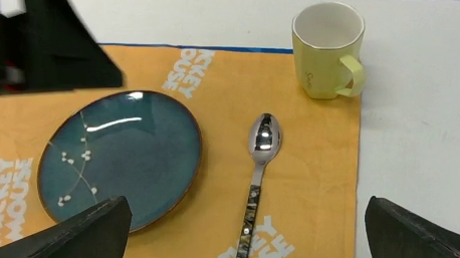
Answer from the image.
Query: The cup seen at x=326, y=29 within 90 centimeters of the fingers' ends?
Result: yes
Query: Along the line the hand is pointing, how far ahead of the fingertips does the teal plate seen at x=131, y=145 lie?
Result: 0.267 meters
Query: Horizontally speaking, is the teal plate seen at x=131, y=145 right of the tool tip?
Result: no
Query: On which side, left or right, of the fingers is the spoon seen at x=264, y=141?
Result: right
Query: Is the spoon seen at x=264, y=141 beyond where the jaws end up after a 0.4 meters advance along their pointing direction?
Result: no
